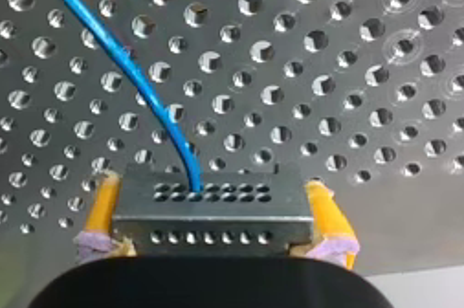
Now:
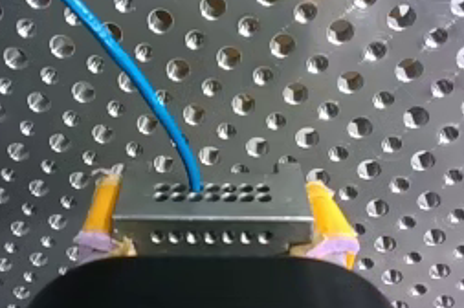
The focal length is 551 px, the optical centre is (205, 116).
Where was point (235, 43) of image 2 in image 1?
out of view
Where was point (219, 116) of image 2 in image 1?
out of view
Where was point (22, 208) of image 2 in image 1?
out of view
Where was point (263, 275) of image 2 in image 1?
on the gripper
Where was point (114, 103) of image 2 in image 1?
out of view
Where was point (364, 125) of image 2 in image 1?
out of view
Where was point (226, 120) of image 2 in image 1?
out of view
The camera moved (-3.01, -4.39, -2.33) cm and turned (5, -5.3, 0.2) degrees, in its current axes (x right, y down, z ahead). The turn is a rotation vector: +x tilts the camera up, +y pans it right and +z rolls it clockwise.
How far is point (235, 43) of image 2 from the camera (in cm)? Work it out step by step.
Same point in image 1: out of view, so can't triangulate
Depth by eye ≈ 19.7 cm
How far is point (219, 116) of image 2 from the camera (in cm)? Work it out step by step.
Same point in image 1: out of view, so can't triangulate
Depth by eye ≈ 21.4 cm
